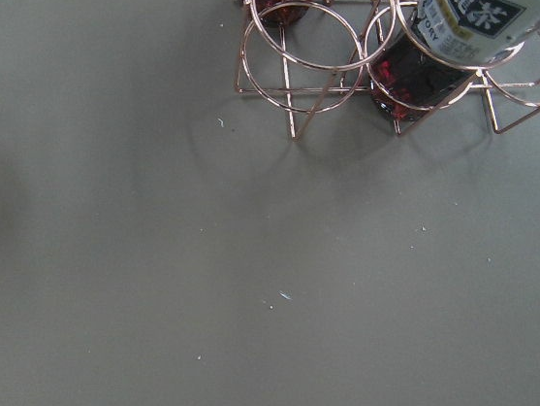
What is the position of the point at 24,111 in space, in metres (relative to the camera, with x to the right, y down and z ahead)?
(-0.187, -0.070, 0.339)

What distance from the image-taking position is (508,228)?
1.238 ft

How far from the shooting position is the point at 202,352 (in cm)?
32.2

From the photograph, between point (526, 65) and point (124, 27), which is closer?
point (124, 27)

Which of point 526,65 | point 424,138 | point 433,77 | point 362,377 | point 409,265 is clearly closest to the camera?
point 433,77

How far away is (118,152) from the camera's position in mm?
343

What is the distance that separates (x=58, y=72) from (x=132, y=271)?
0.17 meters

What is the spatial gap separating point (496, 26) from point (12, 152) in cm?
32.9

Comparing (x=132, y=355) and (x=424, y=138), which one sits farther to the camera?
(x=424, y=138)

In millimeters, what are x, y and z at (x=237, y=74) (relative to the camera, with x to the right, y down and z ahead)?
(-27, -104, 365)

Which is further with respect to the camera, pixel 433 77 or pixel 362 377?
pixel 362 377

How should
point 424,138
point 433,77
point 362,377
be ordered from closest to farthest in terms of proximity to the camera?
point 433,77 → point 362,377 → point 424,138

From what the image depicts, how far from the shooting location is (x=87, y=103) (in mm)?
348

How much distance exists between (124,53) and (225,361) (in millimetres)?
251

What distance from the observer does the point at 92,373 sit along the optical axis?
30.8 centimetres

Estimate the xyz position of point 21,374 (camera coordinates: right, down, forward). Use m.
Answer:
(-0.168, 0.116, 0.302)

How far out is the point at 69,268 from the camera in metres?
0.32

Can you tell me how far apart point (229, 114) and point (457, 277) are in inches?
8.81

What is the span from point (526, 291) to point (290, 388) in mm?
207

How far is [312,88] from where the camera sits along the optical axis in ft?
1.23

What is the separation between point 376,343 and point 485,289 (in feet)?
0.33

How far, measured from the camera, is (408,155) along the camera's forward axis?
1.242 ft

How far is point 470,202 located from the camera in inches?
14.86
